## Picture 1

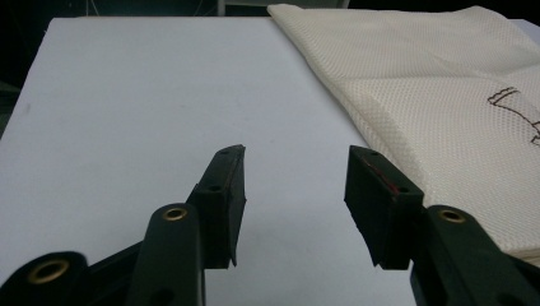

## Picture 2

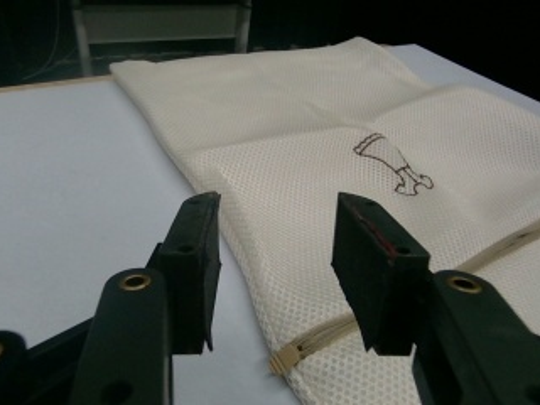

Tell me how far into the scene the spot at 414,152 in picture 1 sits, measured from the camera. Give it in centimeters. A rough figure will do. Approx. 20 centimetres.
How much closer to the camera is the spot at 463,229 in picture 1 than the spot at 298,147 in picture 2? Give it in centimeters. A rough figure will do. 26 centimetres.
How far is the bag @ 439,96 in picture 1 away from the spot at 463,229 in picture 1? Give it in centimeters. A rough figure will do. Approx. 24 centimetres.
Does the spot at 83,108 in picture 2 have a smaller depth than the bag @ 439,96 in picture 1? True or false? False.
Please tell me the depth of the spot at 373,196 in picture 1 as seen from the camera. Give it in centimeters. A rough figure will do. Approx. 8 centimetres.
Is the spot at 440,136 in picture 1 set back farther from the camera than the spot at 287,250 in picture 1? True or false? True.
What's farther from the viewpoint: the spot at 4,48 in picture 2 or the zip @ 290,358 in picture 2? The spot at 4,48 in picture 2.
